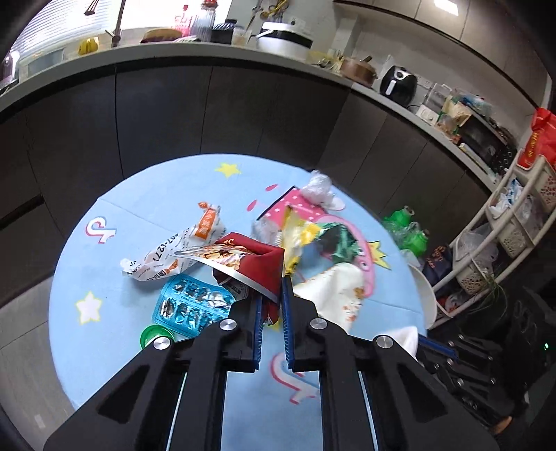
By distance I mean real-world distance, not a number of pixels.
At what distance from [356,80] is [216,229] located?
154.3cm

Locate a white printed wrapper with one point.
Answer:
(174, 253)

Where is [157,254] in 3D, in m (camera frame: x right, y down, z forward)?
(-0.126, 0.023, 0.208)

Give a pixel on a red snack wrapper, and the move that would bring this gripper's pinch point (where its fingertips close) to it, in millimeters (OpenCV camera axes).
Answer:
(257, 260), offset (-7, -22, -28)

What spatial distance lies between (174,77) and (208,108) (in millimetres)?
202

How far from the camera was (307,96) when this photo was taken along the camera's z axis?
38.21 inches

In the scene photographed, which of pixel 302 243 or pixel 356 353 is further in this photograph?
pixel 302 243

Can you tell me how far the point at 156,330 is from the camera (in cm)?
17.2

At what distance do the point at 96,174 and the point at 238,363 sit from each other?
791 mm

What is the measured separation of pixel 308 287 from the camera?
20.9 cm

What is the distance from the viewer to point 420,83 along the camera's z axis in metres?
1.028

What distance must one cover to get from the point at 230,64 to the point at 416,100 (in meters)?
1.392

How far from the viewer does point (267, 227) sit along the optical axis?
241 millimetres

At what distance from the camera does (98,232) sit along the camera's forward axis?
0.722ft

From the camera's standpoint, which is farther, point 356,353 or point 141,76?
point 141,76

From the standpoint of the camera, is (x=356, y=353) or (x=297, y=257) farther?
(x=297, y=257)

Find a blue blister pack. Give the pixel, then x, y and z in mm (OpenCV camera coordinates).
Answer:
(191, 305), at (-81, 72, 194)

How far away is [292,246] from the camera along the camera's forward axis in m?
0.221

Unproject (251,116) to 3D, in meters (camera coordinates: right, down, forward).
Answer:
(-0.094, -0.525, 0.849)

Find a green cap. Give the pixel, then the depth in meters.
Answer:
(149,333), 0.167 meters

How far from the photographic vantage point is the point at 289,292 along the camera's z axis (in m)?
0.103
